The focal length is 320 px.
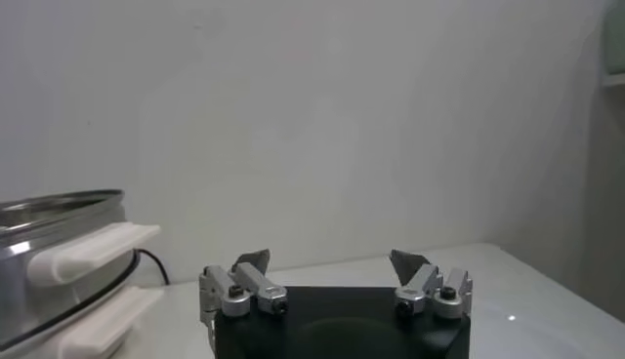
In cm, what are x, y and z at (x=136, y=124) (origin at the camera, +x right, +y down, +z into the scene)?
(-33.0, -10.4, 58.2)

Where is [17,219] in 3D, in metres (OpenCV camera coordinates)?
(-0.365, 0.048, 0.387)

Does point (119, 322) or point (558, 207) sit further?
point (558, 207)

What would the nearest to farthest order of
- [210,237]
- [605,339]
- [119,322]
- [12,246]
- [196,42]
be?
[12,246], [119,322], [605,339], [196,42], [210,237]

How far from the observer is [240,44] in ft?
1.82

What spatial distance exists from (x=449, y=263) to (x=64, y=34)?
780 mm

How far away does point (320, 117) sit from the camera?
1.911ft

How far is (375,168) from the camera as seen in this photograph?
60.4 centimetres

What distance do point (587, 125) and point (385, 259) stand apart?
468mm

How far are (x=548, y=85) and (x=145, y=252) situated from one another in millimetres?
820

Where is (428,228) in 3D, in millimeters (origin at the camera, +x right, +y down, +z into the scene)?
(222, 95, 632)

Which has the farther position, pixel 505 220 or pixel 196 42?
pixel 505 220

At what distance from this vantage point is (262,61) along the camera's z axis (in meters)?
0.56

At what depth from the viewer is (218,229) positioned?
0.61m

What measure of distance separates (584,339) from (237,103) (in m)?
0.58

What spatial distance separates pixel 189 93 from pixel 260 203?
236 millimetres

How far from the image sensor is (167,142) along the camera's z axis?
0.59 meters

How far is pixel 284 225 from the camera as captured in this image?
0.61 metres

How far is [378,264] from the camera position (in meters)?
0.59

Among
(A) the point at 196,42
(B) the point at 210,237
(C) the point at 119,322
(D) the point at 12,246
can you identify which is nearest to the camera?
(D) the point at 12,246

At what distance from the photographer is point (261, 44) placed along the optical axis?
55.5cm

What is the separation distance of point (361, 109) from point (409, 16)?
18.0 cm
